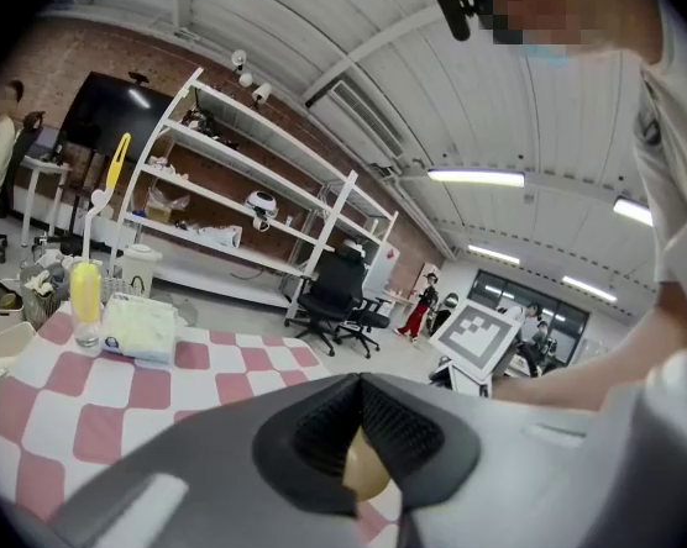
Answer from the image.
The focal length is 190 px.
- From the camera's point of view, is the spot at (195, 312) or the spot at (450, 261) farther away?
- the spot at (450, 261)
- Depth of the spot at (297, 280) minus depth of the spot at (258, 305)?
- 0.48 metres
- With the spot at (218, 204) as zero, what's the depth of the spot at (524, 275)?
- 2.04 metres
